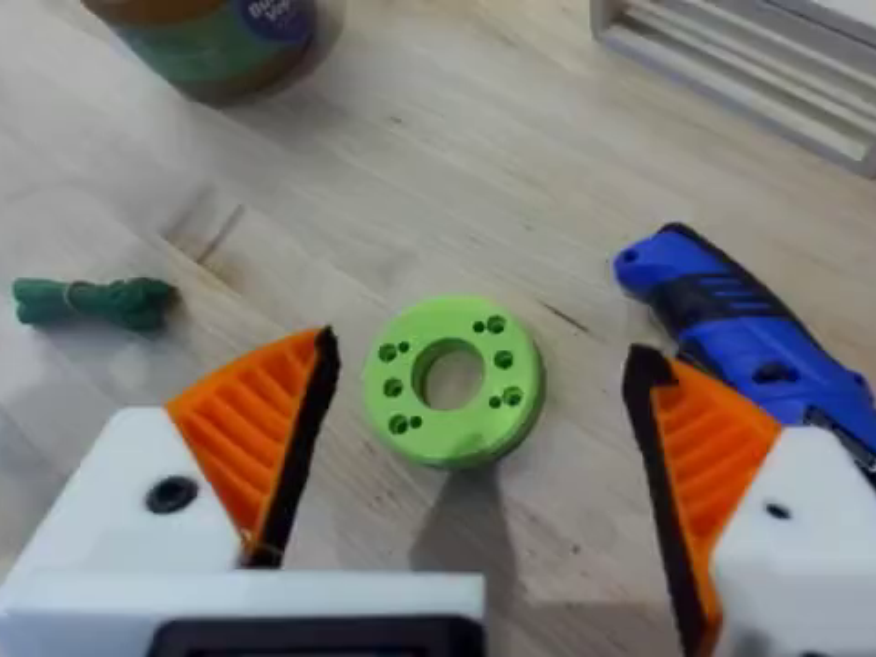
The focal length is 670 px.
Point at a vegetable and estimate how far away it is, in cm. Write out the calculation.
Location: (93, 300)
Opposite edges: (19, 304), (172, 304)
Size in pixels = 172 − 19 = 153 px
Actual size ≈ 9.1 cm
Distance from the camera = focal length × actual size / size in pixels = 670 × 9.1 / 153 = 39.8 cm
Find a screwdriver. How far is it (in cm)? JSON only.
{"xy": [807, 395], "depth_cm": 27.1}
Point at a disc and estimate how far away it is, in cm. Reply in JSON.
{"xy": [451, 382], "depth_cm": 34.6}
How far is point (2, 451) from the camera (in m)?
0.389
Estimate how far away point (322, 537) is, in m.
0.332
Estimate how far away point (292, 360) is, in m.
0.192
